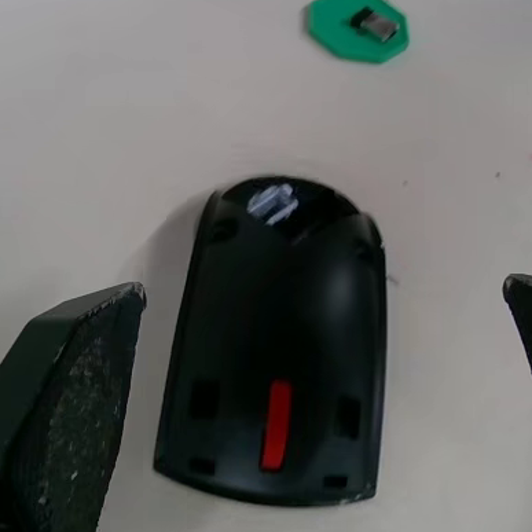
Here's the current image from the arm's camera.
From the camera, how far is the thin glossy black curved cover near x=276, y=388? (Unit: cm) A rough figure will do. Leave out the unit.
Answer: 14
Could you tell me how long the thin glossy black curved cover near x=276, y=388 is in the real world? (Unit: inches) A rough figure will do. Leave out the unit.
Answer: 4
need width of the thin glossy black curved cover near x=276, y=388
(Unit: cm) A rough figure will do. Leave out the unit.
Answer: 6
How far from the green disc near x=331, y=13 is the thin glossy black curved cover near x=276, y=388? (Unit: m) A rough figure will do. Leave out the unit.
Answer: 0.18
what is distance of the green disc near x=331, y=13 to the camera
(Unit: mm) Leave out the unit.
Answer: 240
